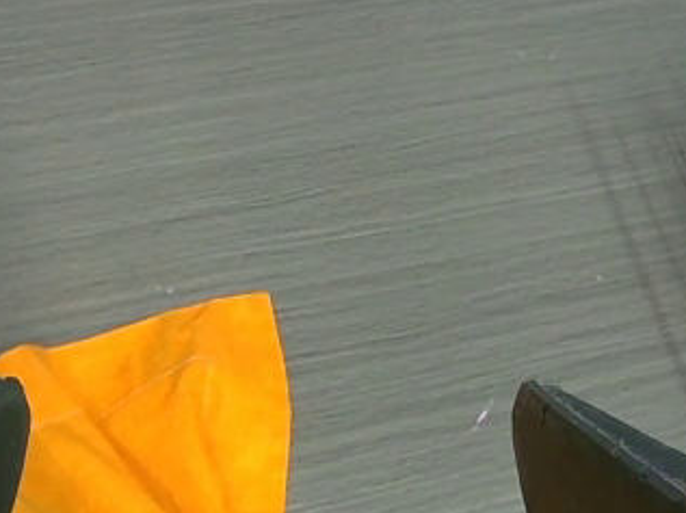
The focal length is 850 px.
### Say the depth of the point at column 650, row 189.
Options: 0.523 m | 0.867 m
0.523 m

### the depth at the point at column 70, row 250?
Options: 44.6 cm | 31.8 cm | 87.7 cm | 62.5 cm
44.6 cm

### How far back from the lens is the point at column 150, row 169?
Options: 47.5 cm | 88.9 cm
47.5 cm

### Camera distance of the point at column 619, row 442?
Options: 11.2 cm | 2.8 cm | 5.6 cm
11.2 cm

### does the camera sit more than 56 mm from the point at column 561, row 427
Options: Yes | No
Yes

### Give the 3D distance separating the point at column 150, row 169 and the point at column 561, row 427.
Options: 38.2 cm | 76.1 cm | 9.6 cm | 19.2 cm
38.2 cm

